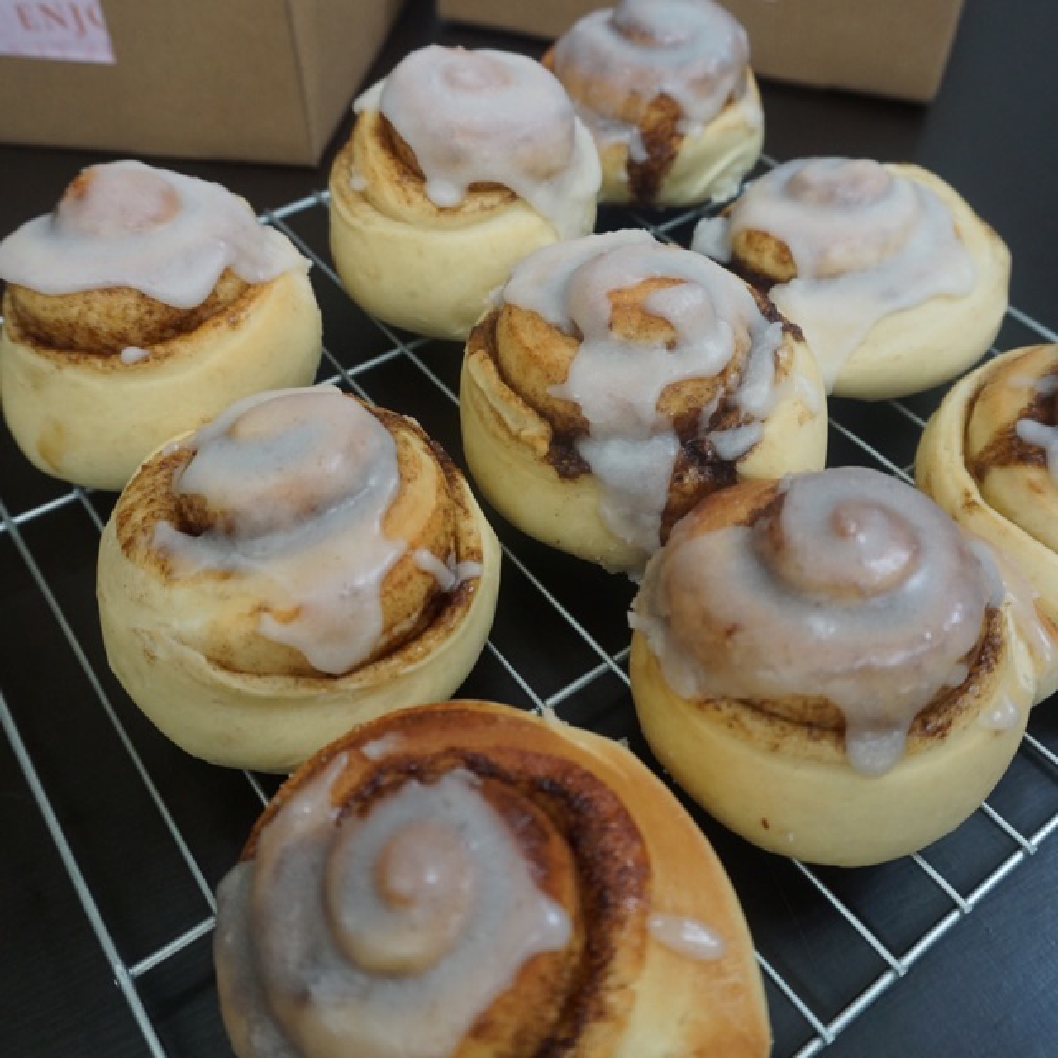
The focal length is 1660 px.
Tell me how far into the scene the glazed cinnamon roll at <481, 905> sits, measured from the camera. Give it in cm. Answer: Approx. 26 cm
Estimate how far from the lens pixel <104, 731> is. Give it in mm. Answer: Approx. 363 mm
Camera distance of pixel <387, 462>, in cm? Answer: Approx. 33 cm
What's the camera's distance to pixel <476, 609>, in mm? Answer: Approx. 339 mm
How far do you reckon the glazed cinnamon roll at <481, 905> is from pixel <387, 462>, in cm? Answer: Approx. 10 cm
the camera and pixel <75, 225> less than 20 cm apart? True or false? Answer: False
